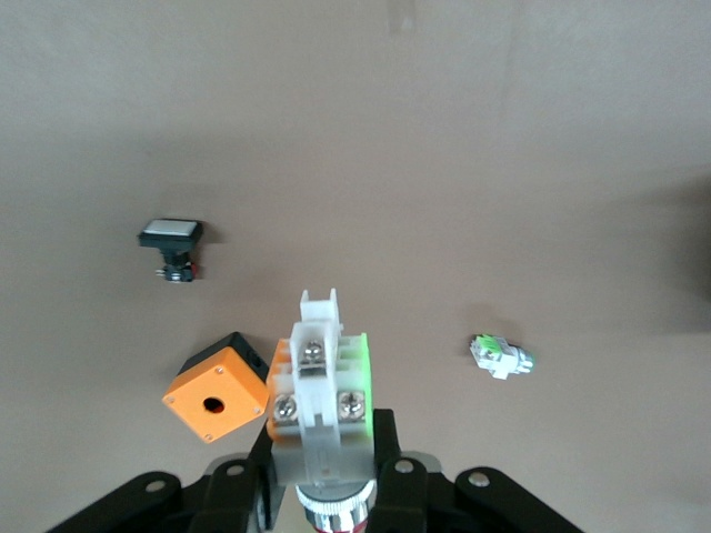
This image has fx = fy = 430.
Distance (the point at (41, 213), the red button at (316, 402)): 43 centimetres.
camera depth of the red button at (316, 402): 12 centimetres.
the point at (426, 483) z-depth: 11 centimetres.
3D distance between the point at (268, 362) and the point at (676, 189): 46 centimetres.
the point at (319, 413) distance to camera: 12 centimetres.
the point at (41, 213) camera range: 42 centimetres.
